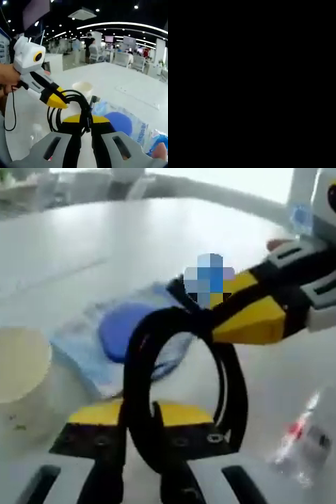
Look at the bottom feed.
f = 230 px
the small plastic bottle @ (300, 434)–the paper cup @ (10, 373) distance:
8.8 inches
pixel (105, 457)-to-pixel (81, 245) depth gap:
17.0 inches
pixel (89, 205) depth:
36.0 inches
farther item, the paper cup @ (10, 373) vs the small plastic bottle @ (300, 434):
the small plastic bottle
